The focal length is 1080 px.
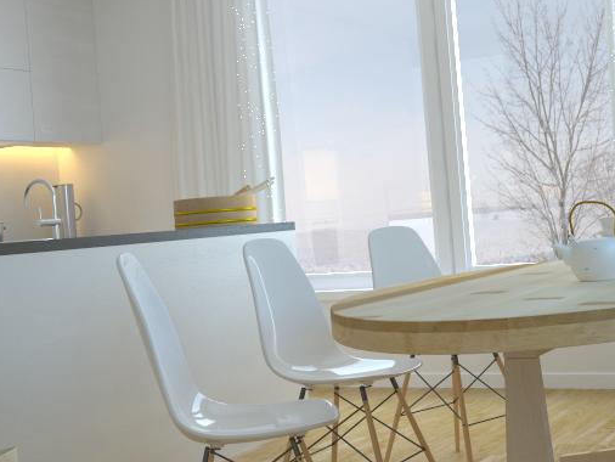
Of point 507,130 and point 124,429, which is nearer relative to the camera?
point 124,429

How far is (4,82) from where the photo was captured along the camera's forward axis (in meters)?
6.21

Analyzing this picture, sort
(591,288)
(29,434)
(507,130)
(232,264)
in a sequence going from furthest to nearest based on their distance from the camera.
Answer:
(507,130) > (232,264) > (29,434) > (591,288)

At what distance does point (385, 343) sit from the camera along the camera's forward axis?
2201 mm

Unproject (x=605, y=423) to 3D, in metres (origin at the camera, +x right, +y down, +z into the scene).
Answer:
(1.25, 0.81, 4.52)

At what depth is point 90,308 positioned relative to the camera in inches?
149

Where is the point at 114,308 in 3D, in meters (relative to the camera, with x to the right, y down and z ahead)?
(-0.69, 0.28, 3.90)

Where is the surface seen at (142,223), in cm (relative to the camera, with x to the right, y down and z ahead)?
(-103, -5, 678)

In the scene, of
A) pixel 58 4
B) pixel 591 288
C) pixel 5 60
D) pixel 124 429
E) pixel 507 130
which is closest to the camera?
pixel 591 288

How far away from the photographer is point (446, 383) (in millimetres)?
5782

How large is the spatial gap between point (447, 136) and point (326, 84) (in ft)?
2.73

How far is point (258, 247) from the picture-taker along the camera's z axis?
3467mm

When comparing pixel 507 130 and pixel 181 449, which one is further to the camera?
pixel 507 130

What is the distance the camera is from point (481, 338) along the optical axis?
208cm

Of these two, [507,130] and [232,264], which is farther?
[507,130]

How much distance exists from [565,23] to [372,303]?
3.28 meters

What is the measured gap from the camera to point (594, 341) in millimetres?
2086

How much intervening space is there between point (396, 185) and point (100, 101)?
6.98 ft

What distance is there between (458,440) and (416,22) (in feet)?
8.43

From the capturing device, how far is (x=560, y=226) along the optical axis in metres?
5.53

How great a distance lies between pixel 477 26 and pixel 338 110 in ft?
3.09

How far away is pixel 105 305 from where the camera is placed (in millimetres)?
3854

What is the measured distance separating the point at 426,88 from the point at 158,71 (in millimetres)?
1791
